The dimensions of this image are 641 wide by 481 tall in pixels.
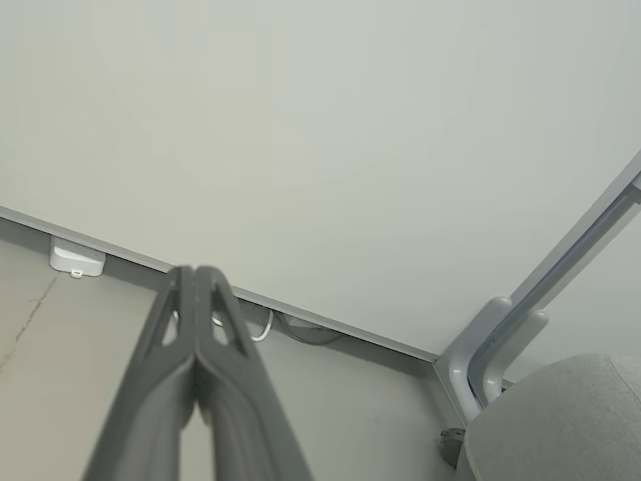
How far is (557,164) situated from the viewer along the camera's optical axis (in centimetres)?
82.8

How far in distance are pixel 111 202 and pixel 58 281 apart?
17.1 centimetres

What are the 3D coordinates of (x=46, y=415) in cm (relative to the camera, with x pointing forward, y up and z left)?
(56.7, -22.6, 34.6)

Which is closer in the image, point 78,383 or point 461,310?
point 78,383

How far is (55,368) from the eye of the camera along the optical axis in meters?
0.629

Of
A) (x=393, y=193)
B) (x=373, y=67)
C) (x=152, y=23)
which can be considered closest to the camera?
(x=152, y=23)

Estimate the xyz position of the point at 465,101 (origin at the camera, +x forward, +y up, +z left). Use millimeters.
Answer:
(752, 196, -198)

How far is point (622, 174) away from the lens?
2.798 ft

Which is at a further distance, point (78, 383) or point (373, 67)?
point (373, 67)

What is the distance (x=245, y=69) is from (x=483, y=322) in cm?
62.7

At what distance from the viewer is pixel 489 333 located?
0.992 m

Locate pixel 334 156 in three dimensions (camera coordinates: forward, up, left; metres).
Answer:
(0.766, 0.128, -0.019)

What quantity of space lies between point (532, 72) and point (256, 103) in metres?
0.378

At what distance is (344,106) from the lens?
0.728m

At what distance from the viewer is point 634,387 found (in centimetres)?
63.6

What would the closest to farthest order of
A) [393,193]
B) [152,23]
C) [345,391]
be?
[152,23], [393,193], [345,391]

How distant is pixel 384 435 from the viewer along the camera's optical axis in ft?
2.862

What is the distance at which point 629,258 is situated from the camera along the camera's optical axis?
94.4 cm

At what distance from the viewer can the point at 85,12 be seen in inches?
23.82

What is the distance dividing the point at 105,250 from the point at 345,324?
0.458 m

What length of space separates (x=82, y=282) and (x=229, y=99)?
15.95 inches

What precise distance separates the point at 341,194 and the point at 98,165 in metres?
0.385

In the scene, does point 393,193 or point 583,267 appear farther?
point 583,267
